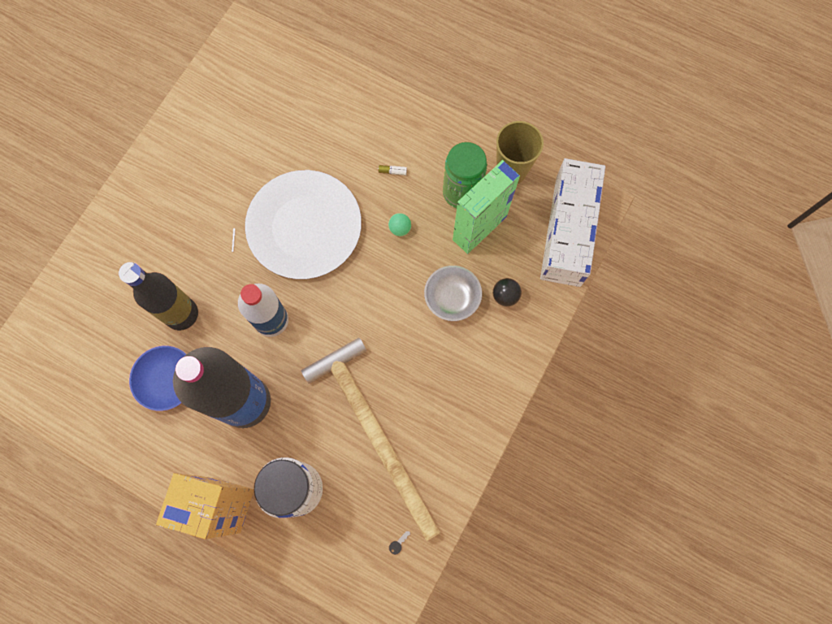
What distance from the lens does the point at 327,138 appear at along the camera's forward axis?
1335 mm

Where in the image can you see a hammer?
(372, 428)

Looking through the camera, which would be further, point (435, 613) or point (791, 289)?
point (791, 289)

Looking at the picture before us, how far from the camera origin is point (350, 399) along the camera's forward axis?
1.192 metres

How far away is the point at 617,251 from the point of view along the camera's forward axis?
1.997m

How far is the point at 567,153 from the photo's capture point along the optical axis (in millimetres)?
2070

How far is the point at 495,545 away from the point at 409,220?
0.933m

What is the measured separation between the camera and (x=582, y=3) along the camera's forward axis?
7.197 feet

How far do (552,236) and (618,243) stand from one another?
0.859 m

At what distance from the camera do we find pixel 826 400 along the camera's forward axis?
1.895 m

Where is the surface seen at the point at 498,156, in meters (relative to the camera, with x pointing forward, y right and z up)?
(1.232, 0.139, 0.261)

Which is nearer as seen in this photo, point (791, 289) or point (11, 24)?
point (791, 289)

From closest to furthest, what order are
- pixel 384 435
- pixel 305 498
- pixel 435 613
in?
pixel 305 498, pixel 384 435, pixel 435 613

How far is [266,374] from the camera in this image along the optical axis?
1.225m

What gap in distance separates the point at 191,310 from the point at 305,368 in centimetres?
21.3

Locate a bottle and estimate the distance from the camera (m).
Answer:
[221, 387], 0.964 m

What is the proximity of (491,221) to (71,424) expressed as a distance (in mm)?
771

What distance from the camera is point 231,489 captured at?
1.032 meters

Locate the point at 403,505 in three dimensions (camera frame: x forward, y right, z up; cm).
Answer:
(117.2, -2.0, -31.0)
